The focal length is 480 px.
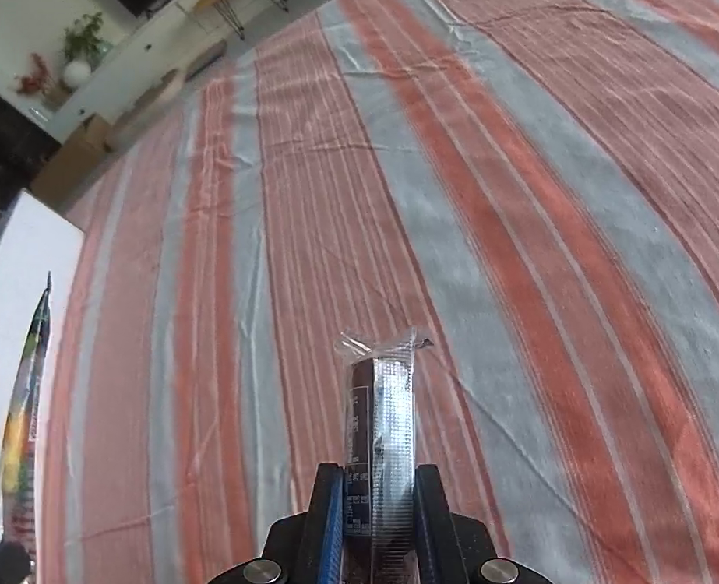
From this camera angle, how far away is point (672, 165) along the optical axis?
18.1cm

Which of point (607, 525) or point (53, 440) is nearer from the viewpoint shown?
point (607, 525)

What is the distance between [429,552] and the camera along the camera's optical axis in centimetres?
8.4

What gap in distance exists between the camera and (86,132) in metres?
2.383

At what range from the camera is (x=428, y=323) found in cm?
20.6

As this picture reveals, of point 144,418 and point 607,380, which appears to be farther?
point 144,418

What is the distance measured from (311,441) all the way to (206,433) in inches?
2.85

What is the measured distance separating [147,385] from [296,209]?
0.150m

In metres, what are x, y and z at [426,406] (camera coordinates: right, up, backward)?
(0.027, -0.045, -0.187)

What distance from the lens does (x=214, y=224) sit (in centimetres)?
34.3

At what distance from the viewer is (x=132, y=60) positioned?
2.367m

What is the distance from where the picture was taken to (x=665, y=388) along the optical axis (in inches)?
5.56

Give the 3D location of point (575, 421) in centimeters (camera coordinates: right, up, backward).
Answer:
(7.7, -4.4, -15.4)

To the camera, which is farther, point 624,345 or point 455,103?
point 455,103

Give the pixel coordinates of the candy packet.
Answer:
[27,401]

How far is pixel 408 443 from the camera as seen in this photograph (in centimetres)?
12.1

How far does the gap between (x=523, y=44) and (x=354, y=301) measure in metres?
0.206

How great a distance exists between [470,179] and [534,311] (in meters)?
0.085
